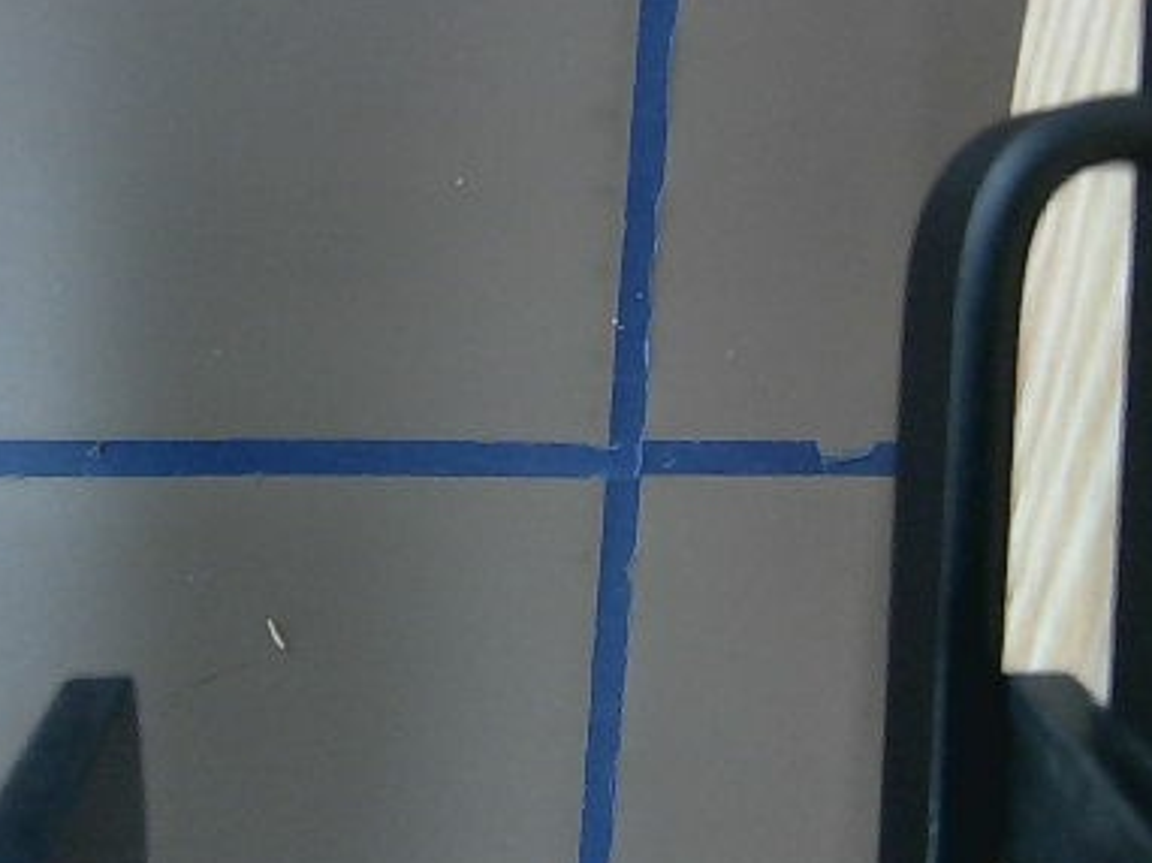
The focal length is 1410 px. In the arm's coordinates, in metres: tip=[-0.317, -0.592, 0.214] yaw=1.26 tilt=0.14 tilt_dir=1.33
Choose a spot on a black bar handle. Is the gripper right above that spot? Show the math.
Black bar handle: pixel (948, 559)
Going straight down, the gripper lands at: (407, 363)
Gap right in the image ≈ 0.033 m
Gap up in the image ≈ 0.024 m (measured parallel to the ground, though from here the point appears below the landing spot)
Image right, in the arm's axes = (cos(yaw), sin(yaw)) = (cos(1.26), sin(1.26)) = (0.306, 0.952)
Image up, in the arm's axes = (-sin(yaw), cos(yaw)) = (-0.952, 0.306)
Move = gap right × image right + gap up × image up = 0.033 × (0.306, 0.952) + 0.024 × (-0.952, 0.306) = (-0.013, 0.039) m
Target = tip + move = (-0.317, -0.592) + (-0.013, 0.039) = (-0.330, -0.553) m
Distance to move = √((-0.013)² + 0.039²) = 0.041 m
Lined up (within 0.02 m)? 0.041 ≥ 0.02, so no
